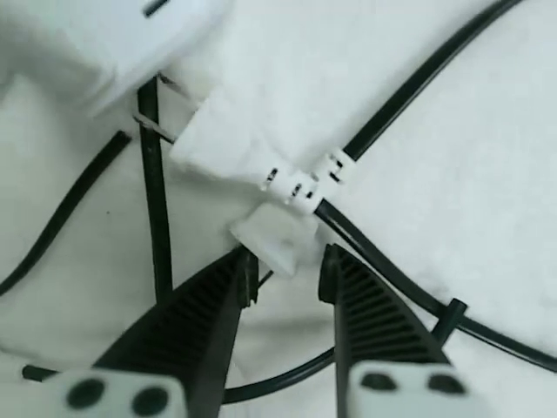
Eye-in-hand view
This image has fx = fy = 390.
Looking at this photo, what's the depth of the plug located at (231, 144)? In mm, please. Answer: 106 mm
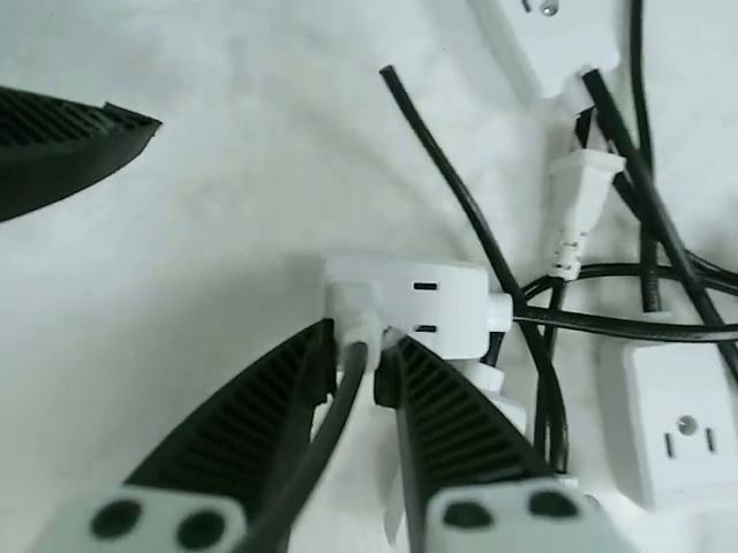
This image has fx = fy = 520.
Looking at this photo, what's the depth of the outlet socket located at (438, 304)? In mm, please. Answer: 149 mm
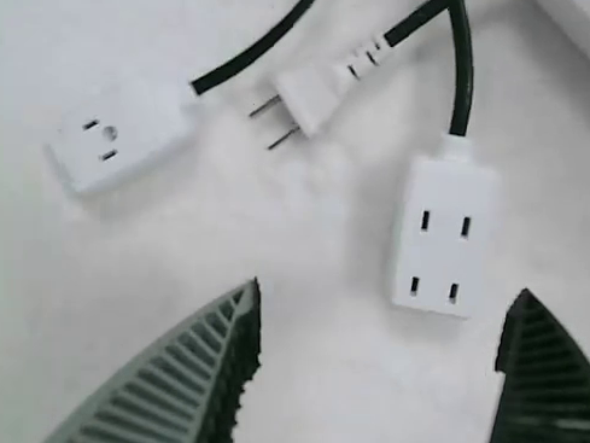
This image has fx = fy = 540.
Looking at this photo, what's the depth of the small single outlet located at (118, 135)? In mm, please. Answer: 186 mm
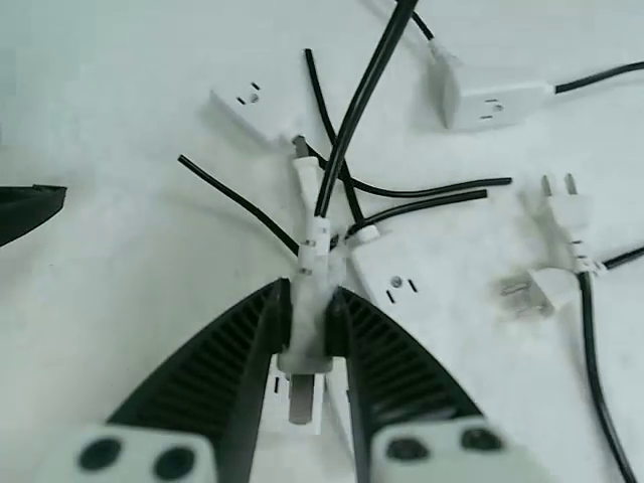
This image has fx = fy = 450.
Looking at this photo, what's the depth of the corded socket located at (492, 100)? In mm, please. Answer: 239 mm
